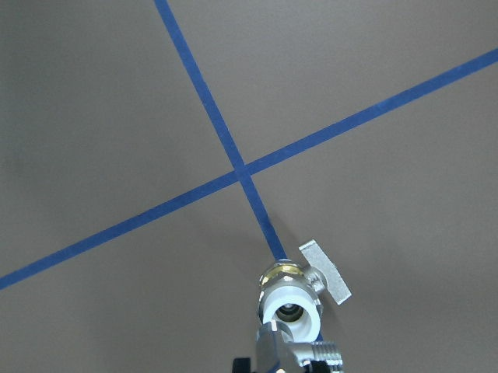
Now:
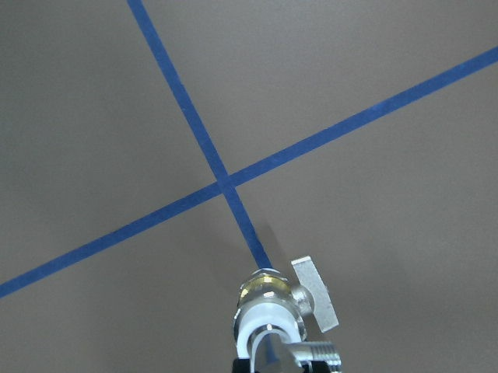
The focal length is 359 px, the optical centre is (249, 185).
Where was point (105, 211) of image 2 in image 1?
[131, 196]
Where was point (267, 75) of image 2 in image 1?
[281, 74]
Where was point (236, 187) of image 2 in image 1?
[251, 176]
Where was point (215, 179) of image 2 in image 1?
[232, 168]
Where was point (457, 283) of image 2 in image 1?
[454, 266]
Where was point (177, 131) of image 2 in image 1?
[198, 124]
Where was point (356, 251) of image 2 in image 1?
[361, 236]
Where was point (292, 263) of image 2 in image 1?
[300, 247]
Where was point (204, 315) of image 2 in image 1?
[220, 292]
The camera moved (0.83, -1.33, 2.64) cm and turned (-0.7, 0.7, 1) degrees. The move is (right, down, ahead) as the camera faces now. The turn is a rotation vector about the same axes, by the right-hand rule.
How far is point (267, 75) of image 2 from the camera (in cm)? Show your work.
Match in image 1: (281, 74)
Lens distortion: small
Without the rotation = (281, 74) rotated by (0.7, -0.7, -1) degrees = (275, 69)
Parallax in x = 275 − 267 = 8 px, too small to triangulate
Estimated depth ≈ 27.0 cm
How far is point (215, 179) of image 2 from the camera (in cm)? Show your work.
Match in image 1: (232, 168)
Lens distortion: small
Without the rotation = (232, 168) rotated by (0.7, -0.7, -1) degrees = (227, 164)
Parallax in y = 164 − 179 = -15 px
Pixels from centre = 164 − 185 = -21 px
Depth = (focal length × move down − pixels from centre × move ahead) / parallax = (359 × (-1.33) − (-21) × 2.64) / (-15) = (-477.47 − (-55.44)) / (-15) = -422.03 / (-15) = 28.1 cm
